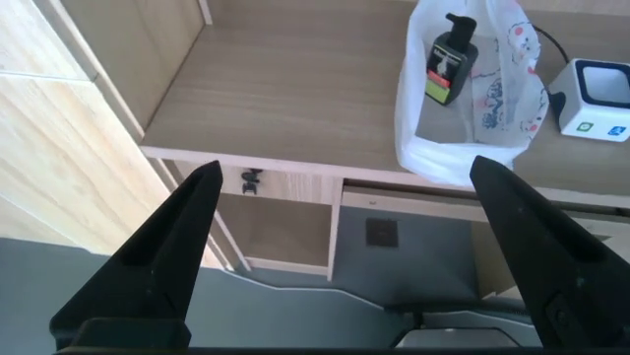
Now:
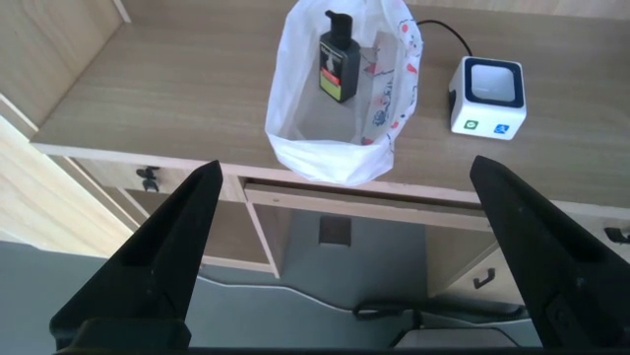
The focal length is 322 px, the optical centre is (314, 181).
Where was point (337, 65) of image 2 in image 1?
[452, 68]
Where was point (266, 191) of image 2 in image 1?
[364, 194]
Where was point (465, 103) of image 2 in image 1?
[582, 104]
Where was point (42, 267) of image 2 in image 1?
[89, 270]
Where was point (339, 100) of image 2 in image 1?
[443, 102]
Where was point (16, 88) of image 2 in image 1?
[130, 91]
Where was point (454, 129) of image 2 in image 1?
[564, 131]
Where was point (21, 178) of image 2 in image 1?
[106, 182]
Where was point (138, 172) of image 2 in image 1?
[243, 175]
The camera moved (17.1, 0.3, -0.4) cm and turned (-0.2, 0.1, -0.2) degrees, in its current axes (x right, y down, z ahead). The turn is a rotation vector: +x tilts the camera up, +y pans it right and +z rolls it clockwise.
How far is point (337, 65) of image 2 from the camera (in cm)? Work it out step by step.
Match in image 1: (452, 68)
Lens distortion: small
Without the rotation = (452, 68) rotated by (0.2, -0.1, 0.2) degrees = (452, 67)
Shift in x = 452 - 337 = 115 px
Pixels from centre = 452 - 314 = 138 px
Depth = (focal length · move right - pixels from centre · move ahead) / shift = (322 · 17.1 - 138 · (-0.4)) / 115 = (5506.2 - (-55.2)) / 115 = 5561.4 / 115 = 48.4 cm
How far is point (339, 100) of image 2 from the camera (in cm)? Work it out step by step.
Match in image 1: (443, 102)
Lens distortion: small
Without the rotation = (443, 102) rotated by (0.2, -0.1, 0.2) degrees = (443, 101)
Shift in x = 443 - 339 = 104 px
Pixels from centre = 443 - 314 = 129 px
Depth = (focal length · move right - pixels from centre · move ahead) / shift = (322 · 17.1 - 129 · (-0.4)) / 104 = (5506.2 - (-51.6)) / 104 = 5557.8 / 104 = 53.4 cm
